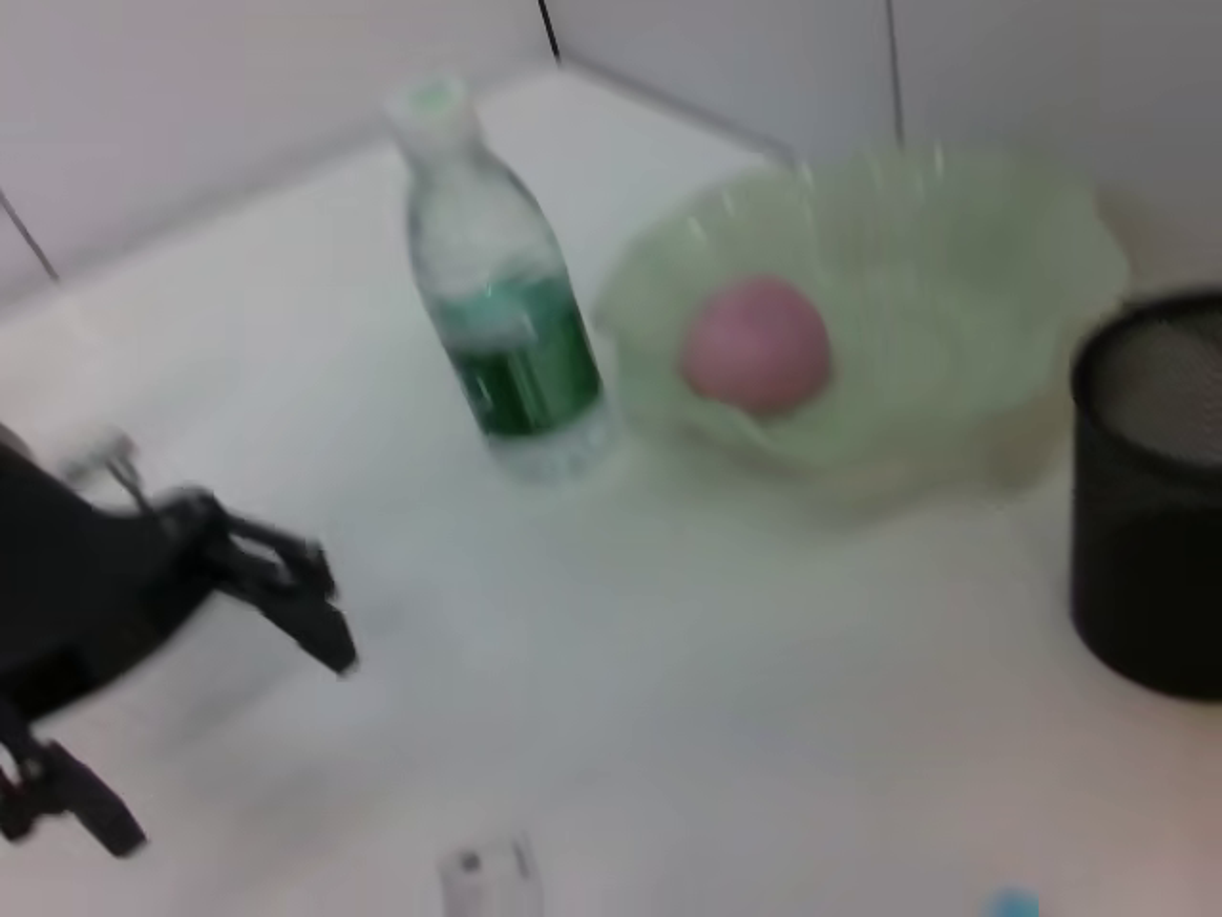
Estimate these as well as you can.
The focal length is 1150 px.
Judging from the image, the bottle seen at (489, 268) is about 171 mm long.
The span of the bottle seen at (489, 268) from edge to edge is 56 mm.
Between the white cap seen at (434, 119) and the pale green fruit plate seen at (951, 268), the one closer to the camera is the white cap.
The depth of the bottle seen at (489, 268) is 439 mm.
The real-world width of the pale green fruit plate seen at (951, 268) is close to 201 mm.
